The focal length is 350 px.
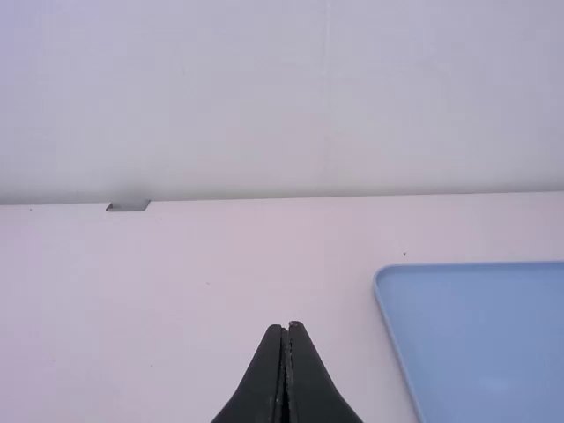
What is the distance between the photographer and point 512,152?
0.566 m

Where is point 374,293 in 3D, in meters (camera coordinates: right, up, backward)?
(0.102, -0.087, -0.387)

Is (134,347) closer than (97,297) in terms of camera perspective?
Yes

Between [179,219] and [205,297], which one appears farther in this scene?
[179,219]

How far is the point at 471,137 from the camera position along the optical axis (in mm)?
554

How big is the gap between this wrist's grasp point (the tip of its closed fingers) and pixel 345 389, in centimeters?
23.0

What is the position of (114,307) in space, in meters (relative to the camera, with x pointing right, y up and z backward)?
(-0.182, -0.100, -0.370)

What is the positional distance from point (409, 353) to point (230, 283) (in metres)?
0.203

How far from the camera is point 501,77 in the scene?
0.507m

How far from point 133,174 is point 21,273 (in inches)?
8.84

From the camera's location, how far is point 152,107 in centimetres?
52.6

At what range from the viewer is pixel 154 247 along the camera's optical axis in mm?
464

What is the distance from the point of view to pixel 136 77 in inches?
19.83

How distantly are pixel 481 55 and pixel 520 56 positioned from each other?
2.23 inches

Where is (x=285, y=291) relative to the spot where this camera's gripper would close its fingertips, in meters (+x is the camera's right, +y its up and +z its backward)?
(0.001, -0.050, -0.296)

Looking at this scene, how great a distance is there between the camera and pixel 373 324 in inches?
13.71

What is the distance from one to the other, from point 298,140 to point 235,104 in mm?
112

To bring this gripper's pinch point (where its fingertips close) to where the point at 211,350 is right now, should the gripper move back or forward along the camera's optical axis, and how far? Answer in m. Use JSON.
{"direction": "forward", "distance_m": 0.229}

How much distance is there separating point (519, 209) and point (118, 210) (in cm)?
64.0

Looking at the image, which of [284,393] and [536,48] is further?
[536,48]

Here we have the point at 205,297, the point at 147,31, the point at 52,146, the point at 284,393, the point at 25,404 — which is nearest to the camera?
the point at 284,393

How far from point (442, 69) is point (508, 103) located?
0.404ft

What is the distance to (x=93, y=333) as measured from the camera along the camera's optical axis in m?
0.341

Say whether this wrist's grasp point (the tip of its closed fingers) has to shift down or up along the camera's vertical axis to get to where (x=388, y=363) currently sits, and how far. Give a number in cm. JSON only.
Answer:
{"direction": "down", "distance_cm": 9.9}

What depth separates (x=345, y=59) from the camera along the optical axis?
49.3 cm

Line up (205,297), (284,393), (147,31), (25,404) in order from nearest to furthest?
(284,393) → (25,404) → (205,297) → (147,31)

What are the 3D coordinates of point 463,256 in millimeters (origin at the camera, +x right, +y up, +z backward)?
(233, -52, -443)
